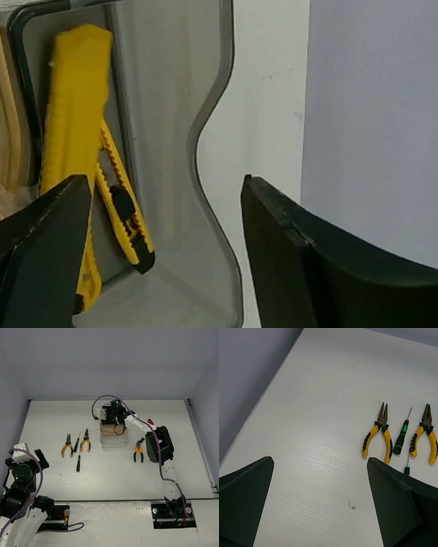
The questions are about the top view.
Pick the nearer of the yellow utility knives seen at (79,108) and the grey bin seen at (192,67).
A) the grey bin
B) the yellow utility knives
B
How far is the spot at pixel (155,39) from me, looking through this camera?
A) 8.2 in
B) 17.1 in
A
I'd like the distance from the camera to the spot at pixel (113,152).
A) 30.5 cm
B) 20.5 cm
B
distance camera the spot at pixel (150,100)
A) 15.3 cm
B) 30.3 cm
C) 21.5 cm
C
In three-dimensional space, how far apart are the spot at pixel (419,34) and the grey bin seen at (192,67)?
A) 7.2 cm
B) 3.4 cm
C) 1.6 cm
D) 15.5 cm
D
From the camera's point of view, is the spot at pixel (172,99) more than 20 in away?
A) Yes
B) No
B
